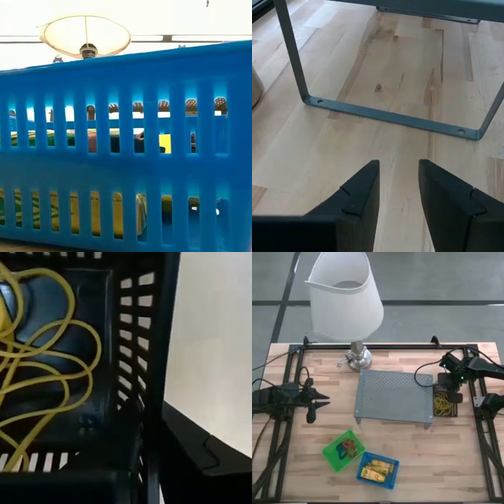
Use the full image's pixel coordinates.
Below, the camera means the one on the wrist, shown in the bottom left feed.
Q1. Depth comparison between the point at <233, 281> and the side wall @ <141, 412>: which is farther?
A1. the point at <233, 281>

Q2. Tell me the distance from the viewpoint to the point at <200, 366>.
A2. ~14.1 centimetres

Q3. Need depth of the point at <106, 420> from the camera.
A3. ~13.9 centimetres

